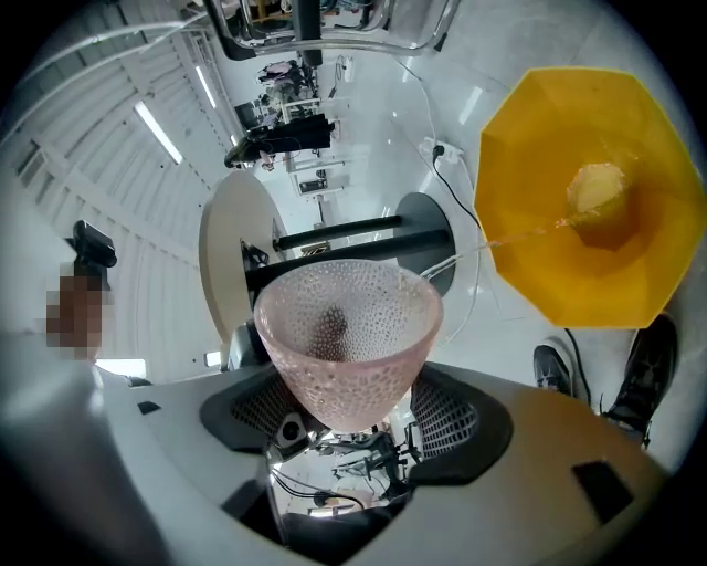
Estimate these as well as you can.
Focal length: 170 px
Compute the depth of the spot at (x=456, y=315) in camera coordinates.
648mm
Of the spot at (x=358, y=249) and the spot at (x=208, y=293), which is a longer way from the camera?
the spot at (x=358, y=249)
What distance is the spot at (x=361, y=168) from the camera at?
1427mm
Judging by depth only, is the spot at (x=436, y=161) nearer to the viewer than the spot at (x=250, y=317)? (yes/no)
no
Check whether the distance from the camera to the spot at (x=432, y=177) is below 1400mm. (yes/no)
yes
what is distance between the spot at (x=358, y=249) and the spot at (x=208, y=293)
471mm
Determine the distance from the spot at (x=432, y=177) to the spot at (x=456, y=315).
592mm
